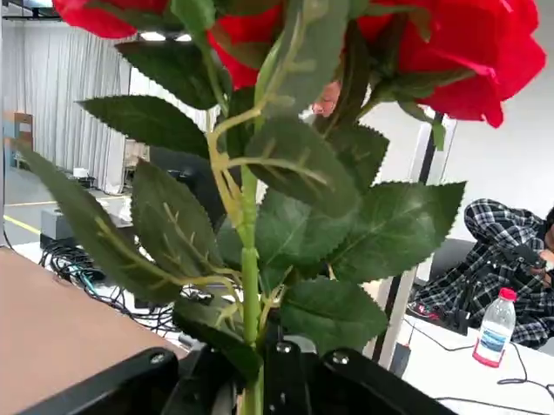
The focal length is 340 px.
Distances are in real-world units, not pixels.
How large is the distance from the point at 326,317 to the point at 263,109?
76mm

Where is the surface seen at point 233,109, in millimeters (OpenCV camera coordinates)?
(-13, -30, 105)

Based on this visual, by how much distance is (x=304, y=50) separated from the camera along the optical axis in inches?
3.31

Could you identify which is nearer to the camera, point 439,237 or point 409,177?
point 439,237

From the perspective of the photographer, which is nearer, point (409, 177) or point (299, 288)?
point (299, 288)

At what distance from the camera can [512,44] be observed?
0.328 feet

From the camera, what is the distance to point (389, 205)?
116 millimetres

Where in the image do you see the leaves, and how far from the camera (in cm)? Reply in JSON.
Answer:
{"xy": [303, 172], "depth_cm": 9.7}

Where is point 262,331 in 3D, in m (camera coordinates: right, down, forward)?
(-0.005, 0.047, 0.127)

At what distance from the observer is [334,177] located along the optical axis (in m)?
0.10

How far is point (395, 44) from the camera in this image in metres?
0.11

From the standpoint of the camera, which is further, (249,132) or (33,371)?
(33,371)

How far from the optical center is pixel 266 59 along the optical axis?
0.323 feet

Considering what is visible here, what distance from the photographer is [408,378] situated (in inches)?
29.70

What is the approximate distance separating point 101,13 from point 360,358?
0.13m

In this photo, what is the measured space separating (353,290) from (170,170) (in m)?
1.11

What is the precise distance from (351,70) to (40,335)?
82.3 centimetres

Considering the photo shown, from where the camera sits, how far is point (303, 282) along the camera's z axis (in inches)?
4.94
